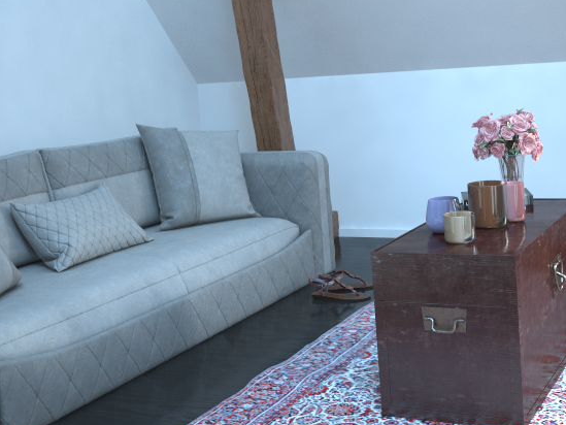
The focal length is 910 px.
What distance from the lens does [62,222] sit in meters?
3.52

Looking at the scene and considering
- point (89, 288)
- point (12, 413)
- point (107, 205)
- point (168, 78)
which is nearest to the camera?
point (12, 413)

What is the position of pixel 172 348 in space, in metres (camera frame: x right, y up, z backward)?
(-0.40, -0.49, -3.41)

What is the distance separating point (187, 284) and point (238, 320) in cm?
36

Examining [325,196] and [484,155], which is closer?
[484,155]

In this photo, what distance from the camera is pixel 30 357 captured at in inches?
111

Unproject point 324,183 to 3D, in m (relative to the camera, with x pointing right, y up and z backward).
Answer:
(0.20, 0.14, -4.43)

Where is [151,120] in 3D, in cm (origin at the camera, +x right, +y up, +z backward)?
(-76, 54, -535)

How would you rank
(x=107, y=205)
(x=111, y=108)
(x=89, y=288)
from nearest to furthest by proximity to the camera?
(x=89, y=288) → (x=107, y=205) → (x=111, y=108)

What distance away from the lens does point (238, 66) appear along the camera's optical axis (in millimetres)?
5479

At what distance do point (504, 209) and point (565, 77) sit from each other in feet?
6.87

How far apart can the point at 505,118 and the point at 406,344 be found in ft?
2.97

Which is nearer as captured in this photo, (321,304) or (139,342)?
(139,342)

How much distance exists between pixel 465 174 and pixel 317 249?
3.61 feet

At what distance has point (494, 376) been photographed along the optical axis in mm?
2504

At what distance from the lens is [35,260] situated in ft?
11.9

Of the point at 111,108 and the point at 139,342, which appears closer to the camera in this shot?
the point at 139,342

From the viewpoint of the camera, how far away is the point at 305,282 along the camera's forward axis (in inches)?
169

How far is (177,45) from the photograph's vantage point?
5.51m

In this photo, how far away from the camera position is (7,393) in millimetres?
2739

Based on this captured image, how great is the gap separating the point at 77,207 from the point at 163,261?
1.33 feet

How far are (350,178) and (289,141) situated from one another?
1.90 ft

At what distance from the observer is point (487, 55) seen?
15.6ft
